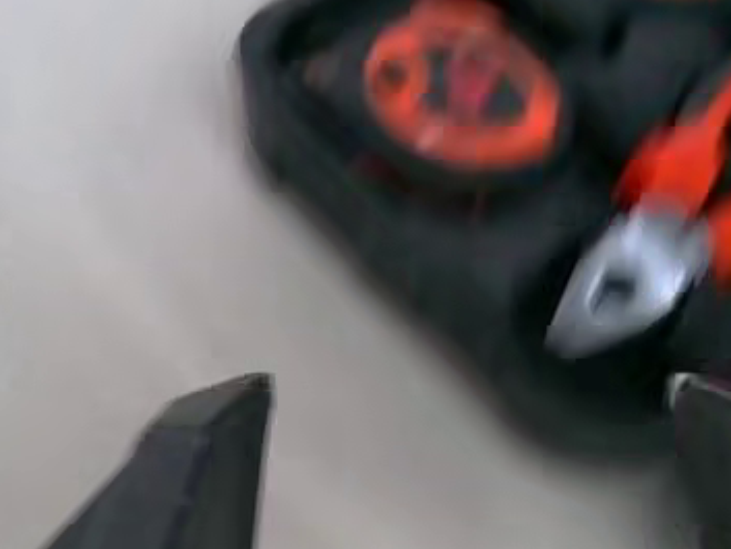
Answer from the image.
the depth at the spot at pixel (x=1, y=311)? Roughly is fine. ~170 mm
The spot at pixel (x=551, y=108) — depth? Roughly is fine. ~194 mm
Need depth of the spot at pixel (x=313, y=179) from the camera. Roughly is fine. ~179 mm
Give the depth of the spot at pixel (x=599, y=102) relative to the camera. Roughly is fine. ~199 mm
depth from camera for the spot at pixel (x=398, y=508)
Roughly is fine. ~151 mm
The spot at pixel (x=270, y=154) — depth? Roughly is fine. ~188 mm
For this image, determine the depth of the spot at pixel (x=464, y=342). Roughly is fine. ~162 mm
